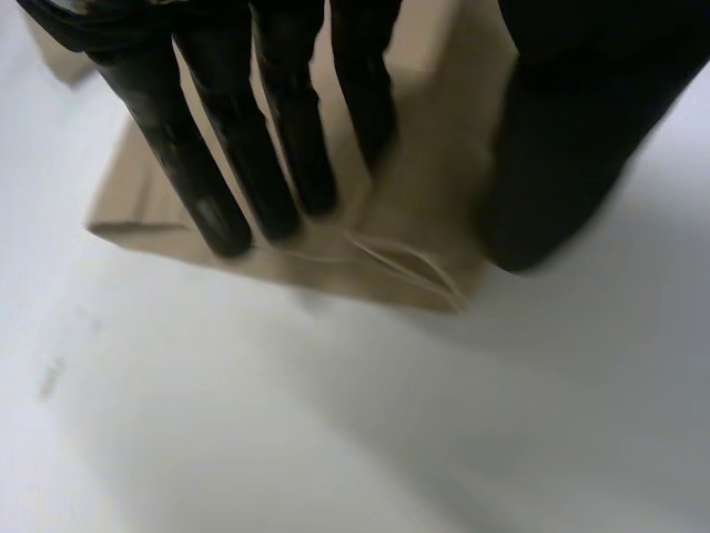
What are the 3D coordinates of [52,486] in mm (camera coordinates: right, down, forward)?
(-242, 173, 344)

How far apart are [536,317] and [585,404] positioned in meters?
0.052

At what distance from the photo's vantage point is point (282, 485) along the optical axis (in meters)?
0.276

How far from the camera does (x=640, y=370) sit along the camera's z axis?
0.226 meters

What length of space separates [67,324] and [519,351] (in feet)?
1.253

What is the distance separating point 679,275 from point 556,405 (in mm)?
96

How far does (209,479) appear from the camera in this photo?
11.50 inches

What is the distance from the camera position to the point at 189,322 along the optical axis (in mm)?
336

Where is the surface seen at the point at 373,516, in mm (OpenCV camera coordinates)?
(10, 145, 254)

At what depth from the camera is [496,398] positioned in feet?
0.808

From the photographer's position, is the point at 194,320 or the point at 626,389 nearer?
the point at 626,389

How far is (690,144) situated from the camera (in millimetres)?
245

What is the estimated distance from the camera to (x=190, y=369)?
322 mm

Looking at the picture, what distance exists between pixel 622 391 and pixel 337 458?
0.534 ft

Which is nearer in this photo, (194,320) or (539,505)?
(539,505)

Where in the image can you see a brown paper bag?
(399, 261)

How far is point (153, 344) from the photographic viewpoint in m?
0.340
